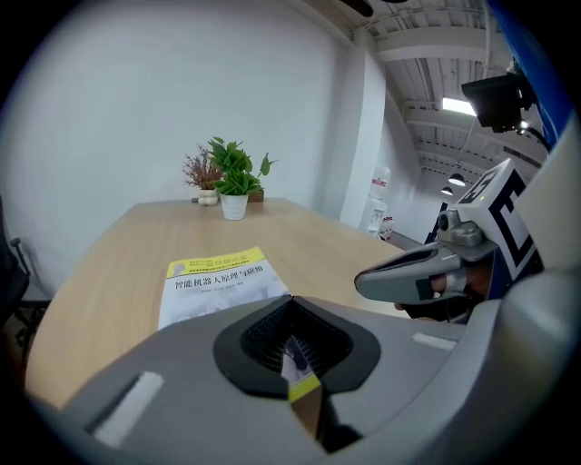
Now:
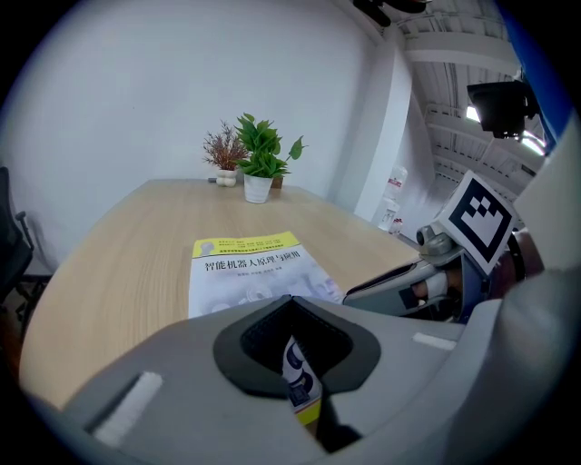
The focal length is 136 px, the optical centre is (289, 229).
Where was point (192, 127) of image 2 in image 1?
[172, 151]
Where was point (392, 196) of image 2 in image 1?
[378, 196]
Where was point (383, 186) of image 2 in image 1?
[367, 187]
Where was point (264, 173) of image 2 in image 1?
[239, 191]
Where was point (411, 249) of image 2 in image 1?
[395, 248]
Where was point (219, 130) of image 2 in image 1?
[196, 152]
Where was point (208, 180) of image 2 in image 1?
[191, 200]
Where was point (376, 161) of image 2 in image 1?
[356, 164]
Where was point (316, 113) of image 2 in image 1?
[292, 124]
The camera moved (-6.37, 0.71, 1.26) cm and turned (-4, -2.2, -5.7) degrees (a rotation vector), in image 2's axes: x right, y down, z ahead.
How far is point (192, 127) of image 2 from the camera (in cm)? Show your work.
In image 1: (172, 151)
Lens distortion: too large to triangulate
Depth: about 52.5 cm
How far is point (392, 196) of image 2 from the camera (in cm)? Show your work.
In image 1: (378, 196)
Lens distortion: too large to triangulate
Depth: about 160.8 cm
